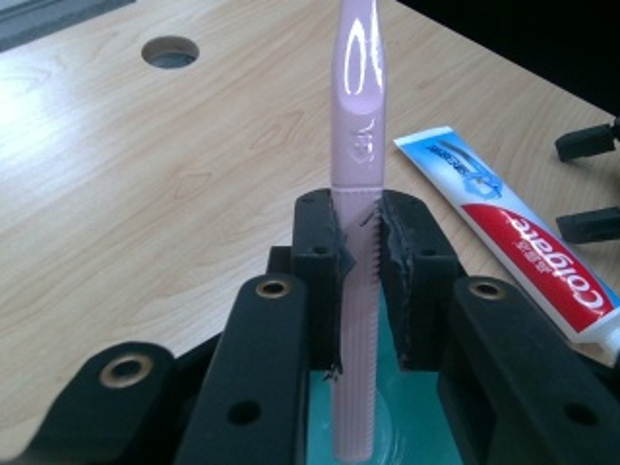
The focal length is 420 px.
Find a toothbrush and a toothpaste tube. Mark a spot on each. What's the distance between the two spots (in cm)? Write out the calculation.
Toothbrush: pixel (359, 72), depth ≈ 9.4 cm
Toothpaste tube: pixel (582, 305), depth ≈ 24.6 cm
Offset in the image plane ≈ 16.3 cm
Depth offset = 24.6 - 9.4 = 15.2 cm
Total distance = √(offset in the image plane² + depth offset²) = √(16.3² + 15.2²) = 22.3 cm
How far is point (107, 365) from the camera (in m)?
0.061
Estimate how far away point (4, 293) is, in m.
0.236
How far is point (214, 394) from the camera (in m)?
0.054
